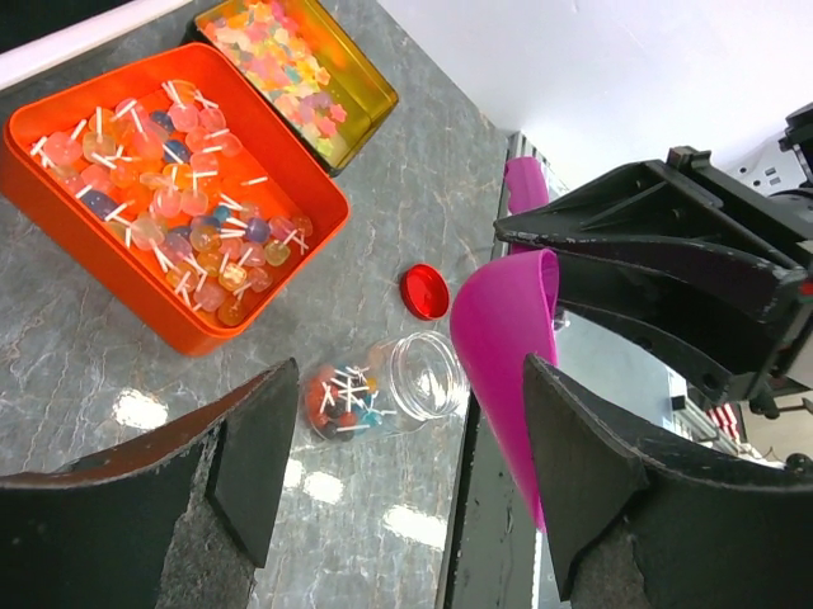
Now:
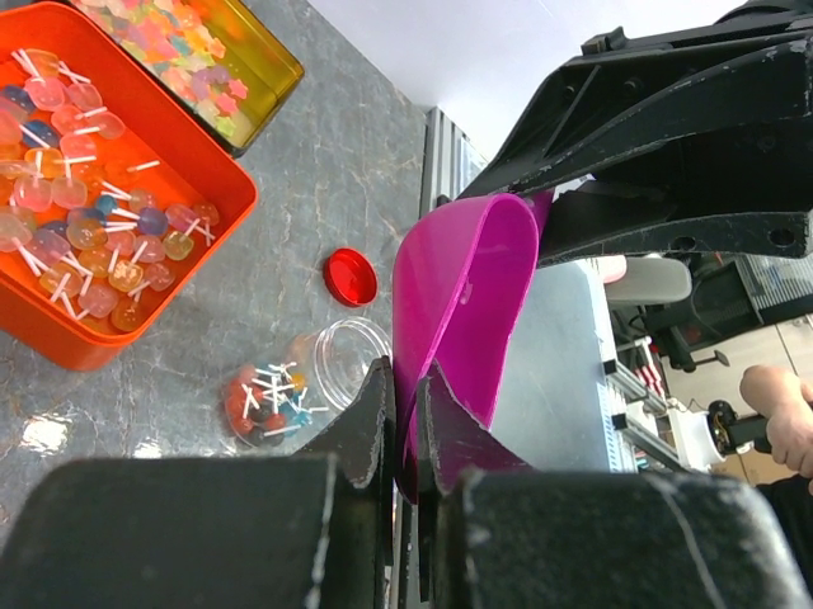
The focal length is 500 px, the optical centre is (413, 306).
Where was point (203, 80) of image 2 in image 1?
[309, 105]
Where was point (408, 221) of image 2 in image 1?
[482, 241]
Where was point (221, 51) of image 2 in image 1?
[326, 79]
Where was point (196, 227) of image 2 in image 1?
[293, 237]
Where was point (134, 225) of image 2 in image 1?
[242, 232]
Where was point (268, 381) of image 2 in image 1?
[344, 381]
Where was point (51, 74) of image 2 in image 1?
[189, 101]
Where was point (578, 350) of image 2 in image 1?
[646, 383]
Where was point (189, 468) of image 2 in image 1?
on the gripper
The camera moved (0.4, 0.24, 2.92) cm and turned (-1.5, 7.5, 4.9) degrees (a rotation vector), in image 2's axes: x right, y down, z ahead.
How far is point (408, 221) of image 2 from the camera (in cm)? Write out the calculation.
Same point in image 1: (482, 241)
Lens distortion: small
Corrected for the turn = (482, 241) rotated by (1.5, -7.5, -4.9) degrees = (410, 225)
Disparity in y = 225 - 221 = 4 px, too small to triangulate
Depth by eye: about 65.8 cm
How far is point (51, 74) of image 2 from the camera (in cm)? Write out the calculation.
Same point in image 1: (189, 101)
Lens distortion: small
Corrected for the turn = (189, 101) rotated by (1.5, -7.5, -4.9) degrees = (83, 94)
Disparity in x = 83 - 51 = 32 px
Pixels from centre = 83 - 413 = -330 px
Depth = (focal length * move right - pixels from centre * move ahead) / disparity = (500 * 0.4 - (-330) * 2.92) / 32 = (200 - (-963.6)) / 32 = 1163.6 / 32 = 36.4 cm
